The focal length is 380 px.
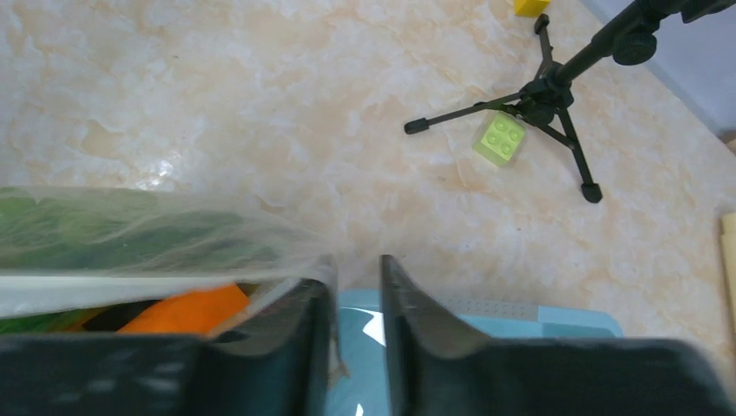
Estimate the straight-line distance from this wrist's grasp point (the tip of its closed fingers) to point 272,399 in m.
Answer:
0.095

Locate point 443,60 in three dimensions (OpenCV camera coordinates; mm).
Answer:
(74, -150, 372)

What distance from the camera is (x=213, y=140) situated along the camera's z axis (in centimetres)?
32.5

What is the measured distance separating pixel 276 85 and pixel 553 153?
27.6 cm

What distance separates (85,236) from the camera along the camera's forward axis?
0.290 meters

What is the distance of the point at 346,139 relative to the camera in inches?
13.50

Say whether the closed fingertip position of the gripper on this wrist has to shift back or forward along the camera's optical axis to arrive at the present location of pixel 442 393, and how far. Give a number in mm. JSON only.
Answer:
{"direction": "back", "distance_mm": 98}

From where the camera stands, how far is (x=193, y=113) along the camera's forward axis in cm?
32.7

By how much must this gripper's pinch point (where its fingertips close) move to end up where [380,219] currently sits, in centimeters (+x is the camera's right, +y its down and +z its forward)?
(1.5, -1.2, 18.6)

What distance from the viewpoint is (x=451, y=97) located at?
0.366 meters

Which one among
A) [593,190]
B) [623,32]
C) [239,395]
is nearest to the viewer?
[239,395]

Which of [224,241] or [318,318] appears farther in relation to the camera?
[224,241]

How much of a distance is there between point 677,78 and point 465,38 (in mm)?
247

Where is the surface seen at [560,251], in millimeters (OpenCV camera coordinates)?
(183, 39, 356)

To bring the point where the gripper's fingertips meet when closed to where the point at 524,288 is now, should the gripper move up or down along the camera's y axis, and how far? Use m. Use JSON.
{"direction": "down", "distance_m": 0.051}

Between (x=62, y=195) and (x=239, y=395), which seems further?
(x=62, y=195)

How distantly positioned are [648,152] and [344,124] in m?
0.321

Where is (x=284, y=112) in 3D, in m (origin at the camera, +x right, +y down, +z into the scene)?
(-0.076, -0.089, 0.339)

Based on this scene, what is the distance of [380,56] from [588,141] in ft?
0.748

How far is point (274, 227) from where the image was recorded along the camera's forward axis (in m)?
0.320

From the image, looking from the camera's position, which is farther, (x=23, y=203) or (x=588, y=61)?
(x=23, y=203)

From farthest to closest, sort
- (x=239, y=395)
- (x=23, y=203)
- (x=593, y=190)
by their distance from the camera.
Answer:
(x=593, y=190), (x=23, y=203), (x=239, y=395)

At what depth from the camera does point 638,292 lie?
36.1cm

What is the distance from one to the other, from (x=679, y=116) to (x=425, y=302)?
46.6cm

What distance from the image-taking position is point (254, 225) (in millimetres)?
318

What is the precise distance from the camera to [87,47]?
32.2 centimetres

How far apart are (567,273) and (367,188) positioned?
0.206 m
